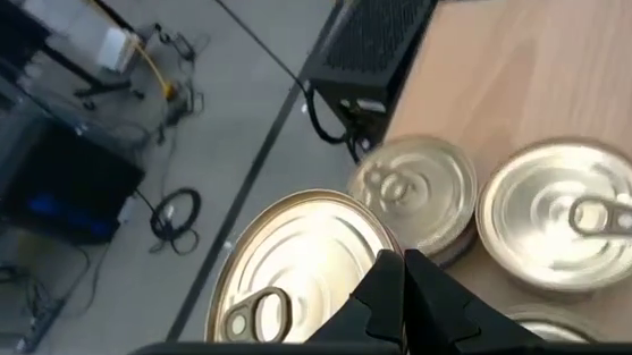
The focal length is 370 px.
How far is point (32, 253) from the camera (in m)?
2.17
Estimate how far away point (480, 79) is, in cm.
29.4
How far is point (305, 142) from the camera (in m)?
1.65
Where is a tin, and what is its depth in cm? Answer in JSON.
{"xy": [571, 213], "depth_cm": 18.2}
